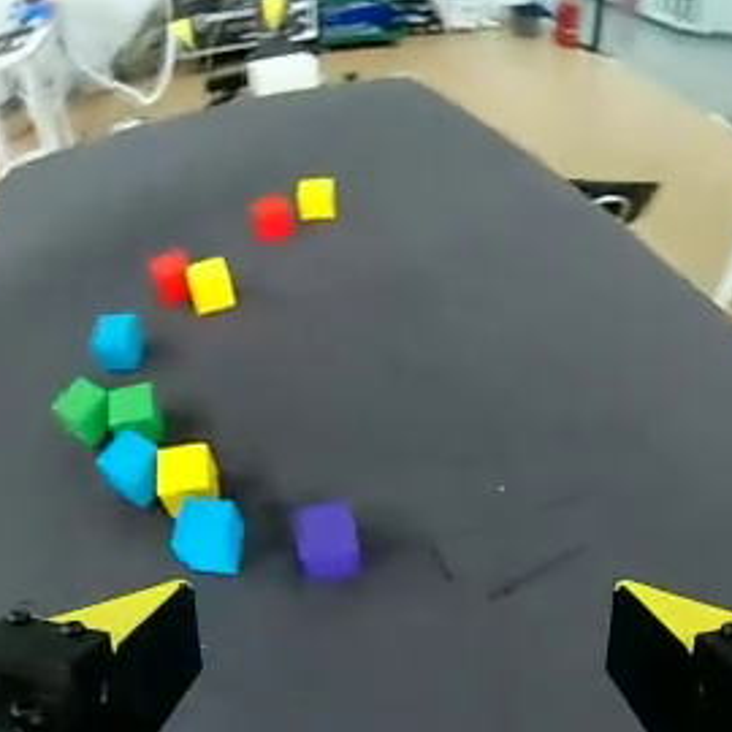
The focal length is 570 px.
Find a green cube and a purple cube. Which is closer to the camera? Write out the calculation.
Green cube: pixel (77, 408), depth: about 32.6 cm
Purple cube: pixel (326, 530), depth: about 28.1 cm
Compare the depths: 28.1 < 32.6
Closer to the camera: purple cube
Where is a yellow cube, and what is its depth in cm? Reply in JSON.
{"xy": [185, 464], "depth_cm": 30.2}
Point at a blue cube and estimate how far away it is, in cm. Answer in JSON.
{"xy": [210, 524], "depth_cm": 27.7}
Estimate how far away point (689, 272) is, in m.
1.81
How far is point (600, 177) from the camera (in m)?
2.25
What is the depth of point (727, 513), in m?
0.33
